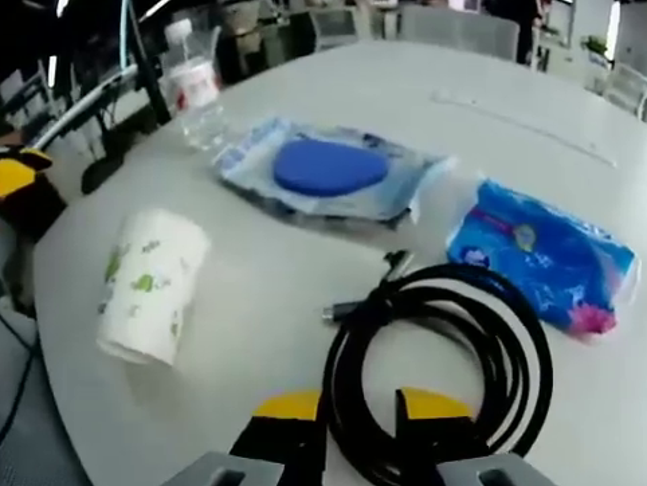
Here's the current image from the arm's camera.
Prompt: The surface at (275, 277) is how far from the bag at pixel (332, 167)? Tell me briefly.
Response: They're about 11.1 cm apart.

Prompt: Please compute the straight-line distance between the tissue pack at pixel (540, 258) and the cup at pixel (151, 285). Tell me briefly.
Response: Best guess: 23.6 cm.

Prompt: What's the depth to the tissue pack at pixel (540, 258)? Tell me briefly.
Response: About 14.8 cm.

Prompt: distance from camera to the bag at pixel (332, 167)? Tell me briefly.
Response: The bag at pixel (332, 167) sits about 24.0 cm away.

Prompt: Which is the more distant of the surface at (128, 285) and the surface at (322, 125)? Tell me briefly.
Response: The surface at (322, 125) is deeper.

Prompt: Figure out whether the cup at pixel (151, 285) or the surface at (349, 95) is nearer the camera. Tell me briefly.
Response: The cup at pixel (151, 285) is the nearer one.

